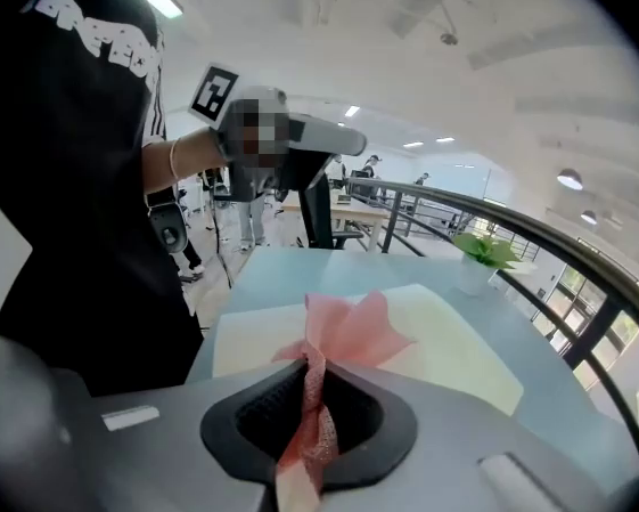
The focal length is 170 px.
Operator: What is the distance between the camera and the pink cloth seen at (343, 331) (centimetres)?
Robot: It's roughly 12 cm from the lens.
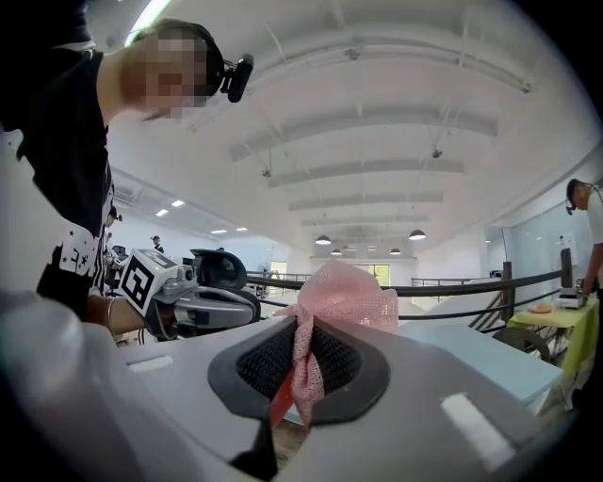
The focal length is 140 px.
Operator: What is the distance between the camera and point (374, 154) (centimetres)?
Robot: It's roughly 292 cm from the lens.
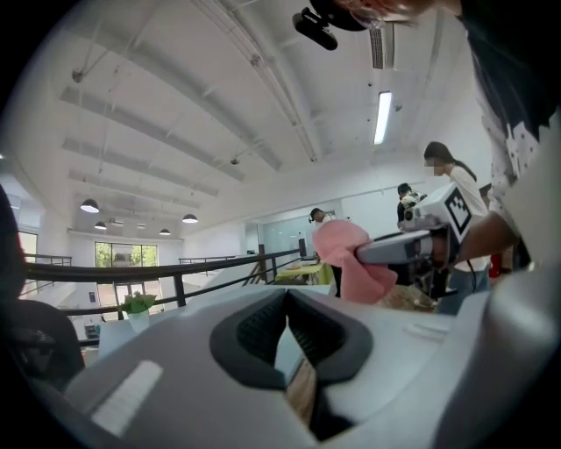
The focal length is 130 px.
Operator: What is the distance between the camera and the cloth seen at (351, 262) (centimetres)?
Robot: It's roughly 16 cm from the lens.
